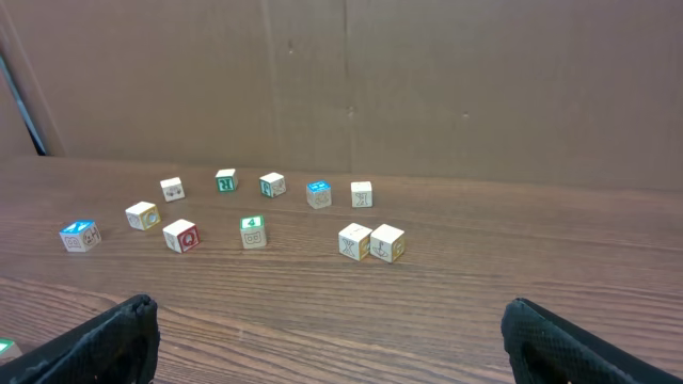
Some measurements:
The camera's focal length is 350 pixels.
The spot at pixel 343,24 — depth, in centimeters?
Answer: Roughly 54.2 centimeters.
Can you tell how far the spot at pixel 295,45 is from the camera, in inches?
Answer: Roughly 22.8 inches.
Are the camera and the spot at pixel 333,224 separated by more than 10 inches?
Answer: Yes.
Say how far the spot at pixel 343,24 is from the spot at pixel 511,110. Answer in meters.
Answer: Roughly 0.294 meters.
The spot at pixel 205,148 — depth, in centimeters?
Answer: Roughly 73.8 centimeters.
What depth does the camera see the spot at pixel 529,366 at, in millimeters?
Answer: Roughly 84 millimeters.
